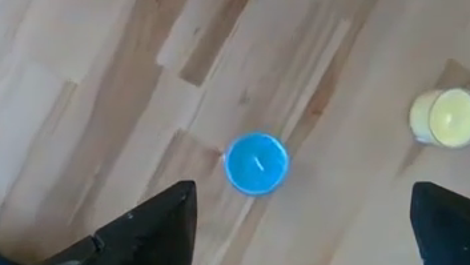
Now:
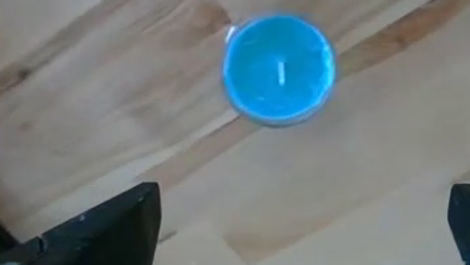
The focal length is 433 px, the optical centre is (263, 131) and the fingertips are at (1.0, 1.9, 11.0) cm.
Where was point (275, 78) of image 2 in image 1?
[257, 168]
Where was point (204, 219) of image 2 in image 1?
out of view
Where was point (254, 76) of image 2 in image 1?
[247, 172]
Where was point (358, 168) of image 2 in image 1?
[338, 193]
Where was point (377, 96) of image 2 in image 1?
[322, 147]
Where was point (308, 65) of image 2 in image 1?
[270, 153]
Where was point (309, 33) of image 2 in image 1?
[261, 138]
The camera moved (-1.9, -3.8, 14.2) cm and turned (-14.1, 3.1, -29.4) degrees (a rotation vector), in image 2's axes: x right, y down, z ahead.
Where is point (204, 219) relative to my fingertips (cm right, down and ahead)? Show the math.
Match in image 1: out of view, so can't triangulate
Estimated depth ≈ 26.0 cm
Right of the camera = (x − centre x) × depth ÷ focal length = (204 − 263) × 26.0 ÷ 433 = -3.5 cm
Down from the camera = (y − centre y) × depth ÷ focal length = (219 − 131) × 26.0 ÷ 433 = 5.3 cm
From the fingertips = (right, down, depth) − fingertips = (-3.5, 5.3, 26.0) − (1.0, 1.9, 11.0) = (-4.5, 3.4, 15.0) cm
If I closed now, would that point be between the fingertips? no
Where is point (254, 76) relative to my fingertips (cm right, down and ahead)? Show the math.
Match in image 1: (247, 172)
Lens distortion: small
Without the rotation = (247, 172) rotated by (14.1, -3.1, 29.4) degrees = (233, 50)
Disparity in y = 50 − 76 = -26 px
Pixels from centre = 50 − 131 = -81 px
Depth = (focal length × move down − pixels from centre × move ahead) ÷ disparity = (433 × (-3.8) − (-81) × 14.2) ÷ (-26) = (-1645.4 − (-1150.2)) ÷ (-26) = -495.2 ÷ (-26) = 19.0 cm
Right of the camera = (x − centre x) × depth ÷ focal length = (254 − 263) × 19.0 ÷ 433 = -0.4 cm
Down from the camera = (y − centre y) × depth ÷ focal length = (76 − 131) × 19.0 ÷ 433 = -2.4 cm
From the fingertips = (right, down, depth) − fingertips = (-0.4, -2.4, 19.0) − (1.0, 1.9, 11.0) = (-1.4, -4.3, 8.0) cm
If I closed now, would that point be between the fingertips? no
